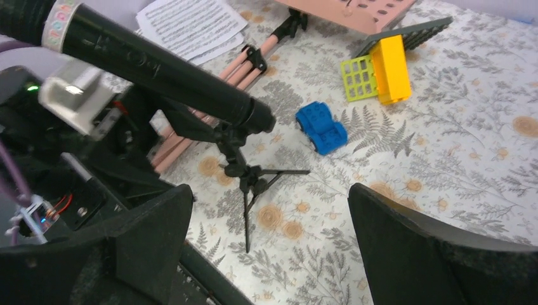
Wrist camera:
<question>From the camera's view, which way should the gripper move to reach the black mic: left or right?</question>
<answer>Left</answer>
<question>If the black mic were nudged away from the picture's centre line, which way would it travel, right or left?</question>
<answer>Left</answer>
